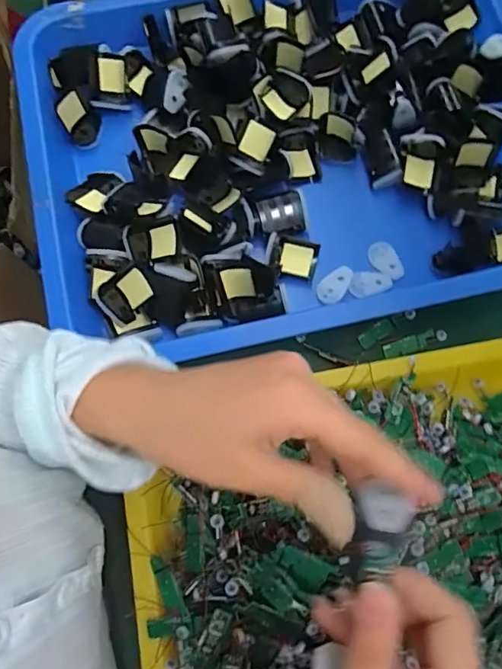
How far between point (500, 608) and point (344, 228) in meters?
0.306

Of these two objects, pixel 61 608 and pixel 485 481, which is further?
pixel 485 481

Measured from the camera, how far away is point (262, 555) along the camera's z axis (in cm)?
31.2

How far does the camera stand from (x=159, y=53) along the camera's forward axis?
46.5 cm

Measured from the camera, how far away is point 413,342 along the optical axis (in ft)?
1.289

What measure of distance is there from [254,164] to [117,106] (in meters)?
0.141

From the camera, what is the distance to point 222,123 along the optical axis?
401 millimetres

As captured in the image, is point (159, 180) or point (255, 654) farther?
point (159, 180)

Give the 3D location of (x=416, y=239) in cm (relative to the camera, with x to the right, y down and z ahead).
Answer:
(14.4, -7.9, 42.2)

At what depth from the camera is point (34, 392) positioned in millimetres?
245

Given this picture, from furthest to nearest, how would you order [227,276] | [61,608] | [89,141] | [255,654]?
[89,141]
[227,276]
[255,654]
[61,608]

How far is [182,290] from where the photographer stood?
39.0 centimetres

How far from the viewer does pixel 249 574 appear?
1.009 feet

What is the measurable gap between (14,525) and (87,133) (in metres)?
0.350

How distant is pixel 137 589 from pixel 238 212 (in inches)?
11.40

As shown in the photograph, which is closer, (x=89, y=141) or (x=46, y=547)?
(x=46, y=547)

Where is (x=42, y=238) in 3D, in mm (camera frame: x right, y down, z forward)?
(-159, -73, 401)

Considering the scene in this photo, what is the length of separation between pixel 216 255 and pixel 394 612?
0.932 ft

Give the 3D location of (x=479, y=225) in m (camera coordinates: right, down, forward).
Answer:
(0.193, -0.090, 0.408)

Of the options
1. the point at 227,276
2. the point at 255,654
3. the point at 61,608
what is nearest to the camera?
the point at 61,608

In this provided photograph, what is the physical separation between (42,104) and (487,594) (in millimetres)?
508

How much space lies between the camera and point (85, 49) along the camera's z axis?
468mm

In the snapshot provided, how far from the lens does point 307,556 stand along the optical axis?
0.306 metres
